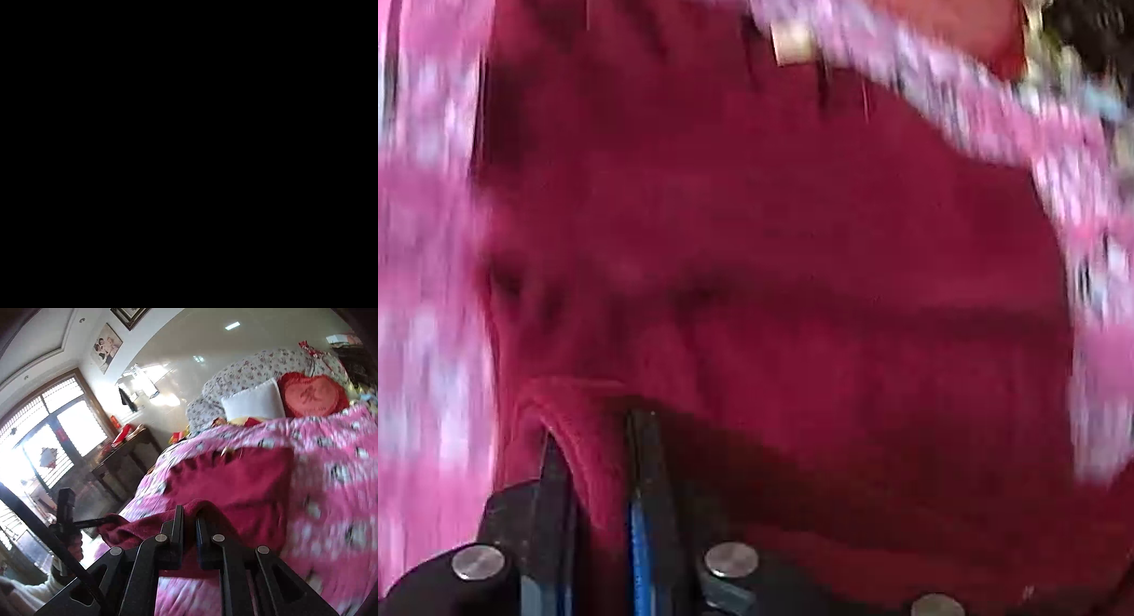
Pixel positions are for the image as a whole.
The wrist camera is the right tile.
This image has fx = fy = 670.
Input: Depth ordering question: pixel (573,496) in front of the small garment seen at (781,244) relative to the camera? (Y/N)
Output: Y
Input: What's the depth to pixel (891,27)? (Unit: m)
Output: 0.625 m
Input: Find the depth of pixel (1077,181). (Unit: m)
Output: 0.630 m
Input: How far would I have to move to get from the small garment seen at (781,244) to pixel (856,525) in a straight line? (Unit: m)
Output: 0.175 m
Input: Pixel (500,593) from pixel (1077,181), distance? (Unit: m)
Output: 0.688 m
